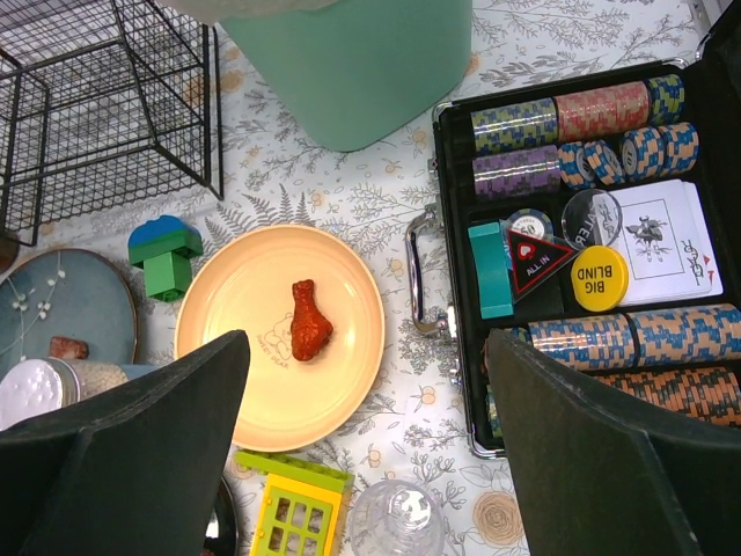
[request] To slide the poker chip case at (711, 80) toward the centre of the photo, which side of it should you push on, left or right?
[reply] right
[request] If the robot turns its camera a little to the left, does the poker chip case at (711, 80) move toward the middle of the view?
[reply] no
